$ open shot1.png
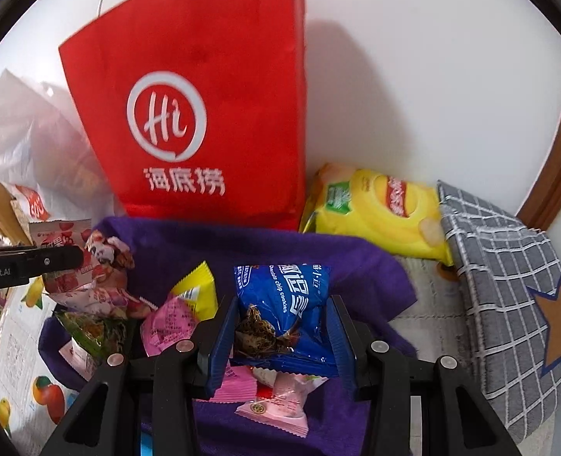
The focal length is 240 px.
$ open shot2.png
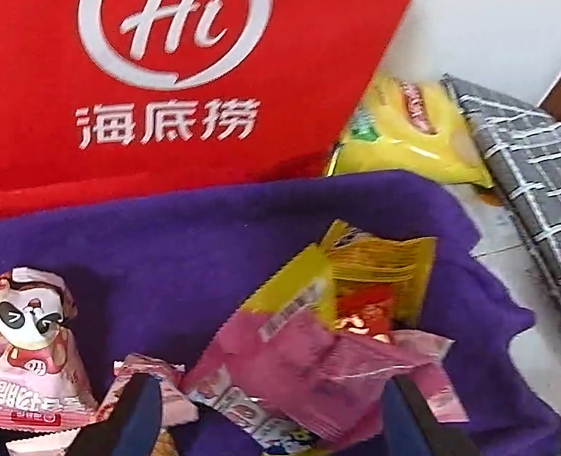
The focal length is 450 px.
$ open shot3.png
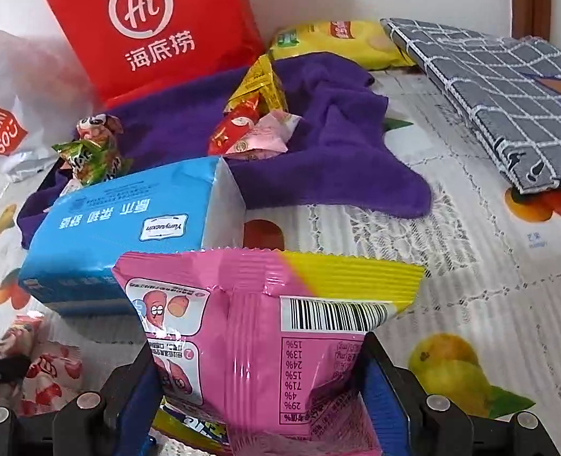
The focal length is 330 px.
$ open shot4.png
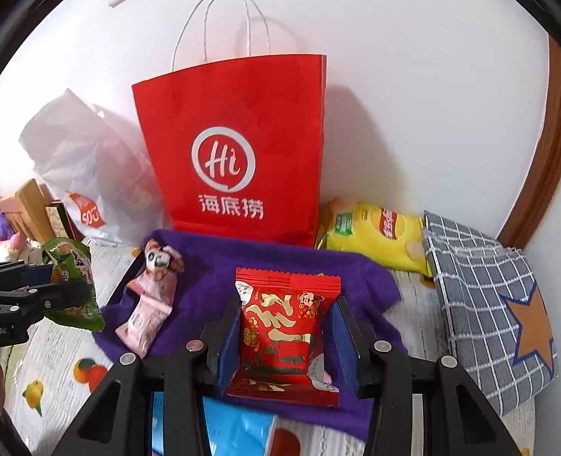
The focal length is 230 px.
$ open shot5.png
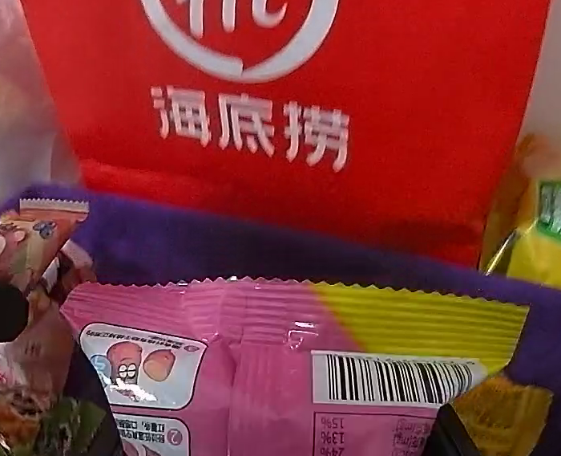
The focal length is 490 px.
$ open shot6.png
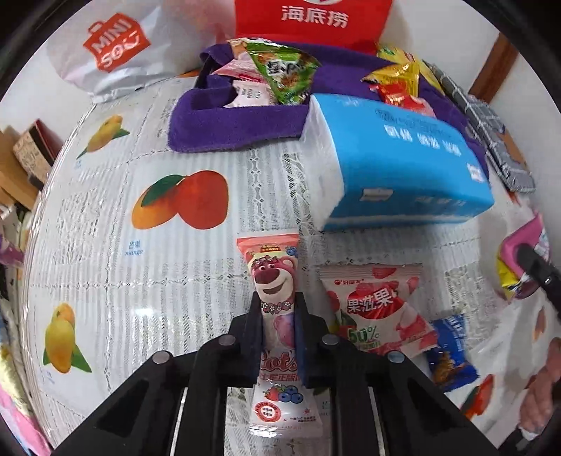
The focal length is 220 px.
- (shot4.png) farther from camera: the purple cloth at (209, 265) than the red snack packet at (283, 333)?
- Yes.
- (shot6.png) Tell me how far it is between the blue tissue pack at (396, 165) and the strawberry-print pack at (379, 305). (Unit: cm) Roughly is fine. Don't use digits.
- Eight centimetres.
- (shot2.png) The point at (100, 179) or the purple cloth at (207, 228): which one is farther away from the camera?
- The purple cloth at (207, 228).
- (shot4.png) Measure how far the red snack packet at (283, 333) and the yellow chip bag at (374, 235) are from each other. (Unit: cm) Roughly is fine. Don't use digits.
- Twenty-six centimetres.
